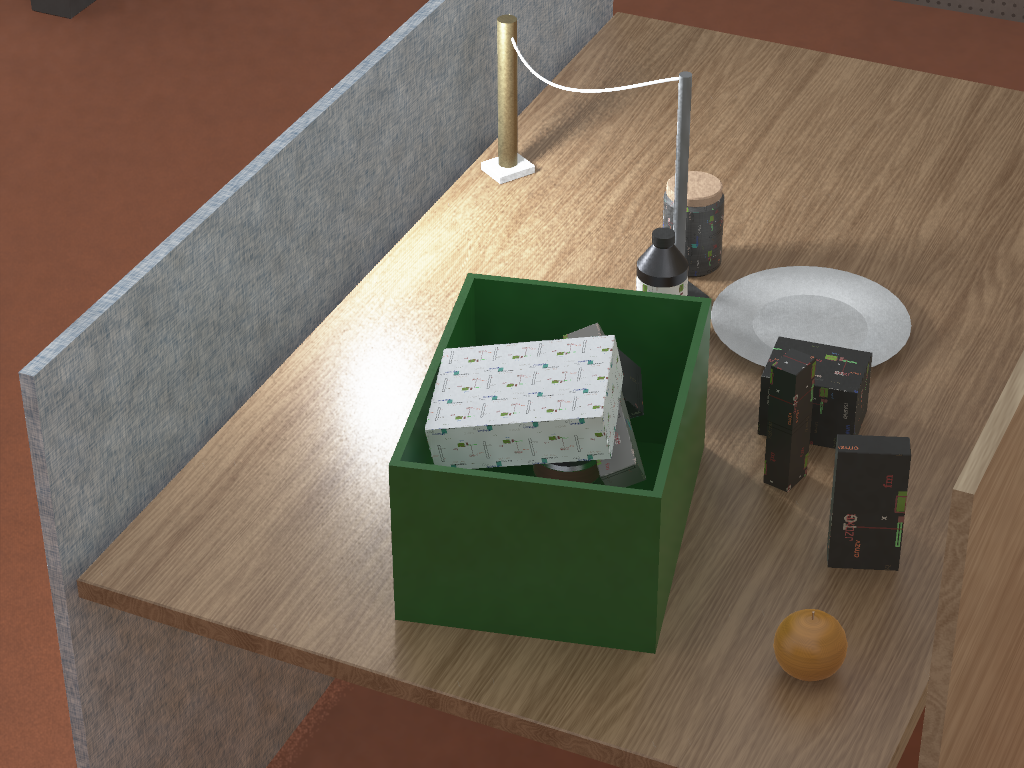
Prompt: Could you tell me how far apart the box at (525, 403) and the jar at (699, 221) really are? A rough figure will do.
Response: ~2 feet.

Prompt: Could you tell me how far apart the plate at (809, 312) and the spot at (72, 507) really are? A rough figure will do.
Response: ~3 feet.

Prompt: Could you tell me how far apart the spot at (757, 302) and the spot at (431, 198) really are? A rough figure will do.
Response: ~2 feet.

Prompt: Could you tell me how far apart the spot at (558, 307) and the spot at (968, 393) really are? A rough figure will do.
Response: ~2 feet.

Prompt: How far into the scene is the box at (525, 403), counting from the camera? A rough figure will do.
Response: ~9 feet.

Prompt: Which is farther from the spot the photo was taken from, the plate at (809, 312) or the spot at (72, 507)?
Response: The plate at (809, 312).

